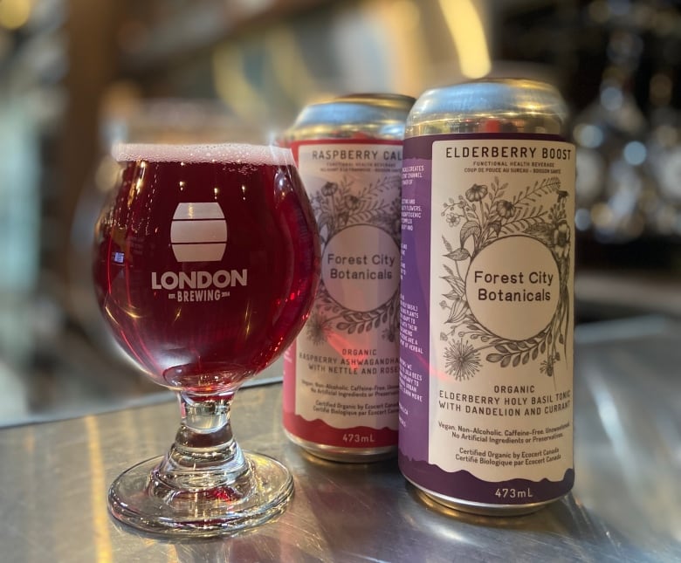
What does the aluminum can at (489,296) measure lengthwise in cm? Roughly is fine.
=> 16 cm
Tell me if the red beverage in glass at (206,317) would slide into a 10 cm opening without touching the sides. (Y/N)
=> Y
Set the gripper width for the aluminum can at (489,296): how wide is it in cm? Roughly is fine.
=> 6 cm
